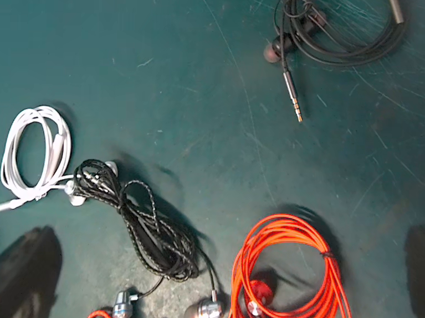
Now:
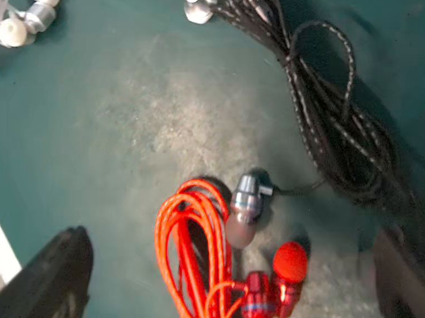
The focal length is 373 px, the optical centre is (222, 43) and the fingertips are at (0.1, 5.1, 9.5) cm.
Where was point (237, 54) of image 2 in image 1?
[105, 216]
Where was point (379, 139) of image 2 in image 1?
[177, 235]
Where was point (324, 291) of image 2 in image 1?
out of view
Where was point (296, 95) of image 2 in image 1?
[129, 228]
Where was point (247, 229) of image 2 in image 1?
out of view
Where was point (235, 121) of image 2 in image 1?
[112, 261]
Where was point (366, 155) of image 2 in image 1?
[170, 247]
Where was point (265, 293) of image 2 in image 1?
out of view
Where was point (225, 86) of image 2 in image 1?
[102, 240]
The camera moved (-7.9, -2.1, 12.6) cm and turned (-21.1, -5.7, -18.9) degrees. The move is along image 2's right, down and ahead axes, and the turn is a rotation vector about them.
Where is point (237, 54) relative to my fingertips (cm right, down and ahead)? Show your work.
Match in image 1: (105, 216)
Lens distortion: small
Without the rotation = (105, 216) rotated by (21.1, 5.7, 18.9) degrees = (128, 32)
Parallax in x = 128 - 237 = -109 px
Pixels from centre = 128 - 222 = -94 px
Depth = (focal length · move right - pixels from centre · move ahead) / parallax = (373 · (-7.9) - (-94) · 12.6) / (-109) = (-2946.7 - (-1184.4)) / (-109) = -1762.3 / (-109) = 16.2 cm
Right of the camera = (x - centre x) · depth / focal length = (237 - 222) · 16.2 / 373 = 0.7 cm
Down from the camera = (y - centre y) · depth / focal length = (54 - 43) · 16.2 / 373 = 0.5 cm
From the fingertips = (right, down, depth) - fingertips = (0.7, 0.5, 16.2) - (0.1, 5.1, 9.5) = (0.6, -4.6, 6.7) cm
Would closing now pinch that exact spot? no
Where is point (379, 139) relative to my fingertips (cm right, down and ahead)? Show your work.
Match in image 1: (177, 235)
Lens distortion: small
Without the rotation = (177, 235) rotated by (21.1, 5.7, 18.9) degrees = (185, 68)
Parallax in x = 185 - 379 = -194 px
Pixels from centre = 185 - 222 = -37 px
Depth = (focal length · move right - pixels from centre · move ahead) / parallax = (373 · (-7.9) - (-37) · 12.6) / (-194) = (-2946.7 - (-466.2)) / (-194) = -2480.5 / (-194) = 12.8 cm
Right of the camera ≈ 5.4 cm
Down from the camera ≈ 3.1 cm
From the fingertips = (right, down, depth) - fingertips = (5.4, 3.1, 12.8) - (0.1, 5.1, 9.5) = (5.3, -2.0, 3.3) cm
Would closing now pinch that exact spot? no
